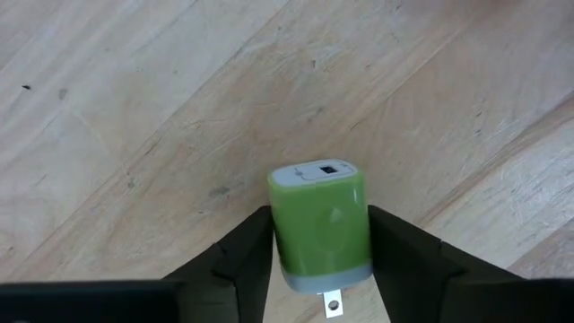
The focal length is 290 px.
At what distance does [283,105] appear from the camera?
101mm

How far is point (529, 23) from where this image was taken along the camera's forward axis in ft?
0.328

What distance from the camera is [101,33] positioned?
92 millimetres

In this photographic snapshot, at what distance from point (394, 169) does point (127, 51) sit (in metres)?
0.101

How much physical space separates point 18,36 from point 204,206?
79 millimetres

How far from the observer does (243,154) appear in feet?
0.342

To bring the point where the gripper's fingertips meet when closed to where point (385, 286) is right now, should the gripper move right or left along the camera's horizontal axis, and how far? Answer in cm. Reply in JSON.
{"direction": "right", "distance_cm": 1.8}

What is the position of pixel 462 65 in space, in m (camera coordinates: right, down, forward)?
(0.061, -0.035, 0.102)

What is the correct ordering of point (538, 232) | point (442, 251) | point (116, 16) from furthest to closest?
point (538, 232)
point (116, 16)
point (442, 251)

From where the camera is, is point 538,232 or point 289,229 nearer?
point 289,229

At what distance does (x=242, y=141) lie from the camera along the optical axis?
103 mm

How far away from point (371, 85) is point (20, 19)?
11.4cm

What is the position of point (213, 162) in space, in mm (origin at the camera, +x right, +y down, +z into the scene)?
(-27, -1, 104)

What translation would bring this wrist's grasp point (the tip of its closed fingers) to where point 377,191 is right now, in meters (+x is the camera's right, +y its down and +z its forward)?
(0.023, -0.009, 0.002)

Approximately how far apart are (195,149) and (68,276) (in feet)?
0.236

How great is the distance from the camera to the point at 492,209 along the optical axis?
0.383 ft

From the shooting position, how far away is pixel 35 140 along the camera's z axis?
0.098 m

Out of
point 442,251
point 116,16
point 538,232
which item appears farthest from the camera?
point 538,232

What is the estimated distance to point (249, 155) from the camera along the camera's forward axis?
0.343ft

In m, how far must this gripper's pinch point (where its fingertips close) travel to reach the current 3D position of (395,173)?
0.034

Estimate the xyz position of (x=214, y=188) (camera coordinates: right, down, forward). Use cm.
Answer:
(-2.7, 0.9, 10.7)

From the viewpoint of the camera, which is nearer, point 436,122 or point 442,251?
point 442,251

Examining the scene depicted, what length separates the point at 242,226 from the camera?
8.6 centimetres

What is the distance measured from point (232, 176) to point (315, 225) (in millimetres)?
39

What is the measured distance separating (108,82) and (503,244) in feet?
0.538

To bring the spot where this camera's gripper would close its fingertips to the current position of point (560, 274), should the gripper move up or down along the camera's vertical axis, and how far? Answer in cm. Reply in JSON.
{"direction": "down", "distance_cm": 2.9}
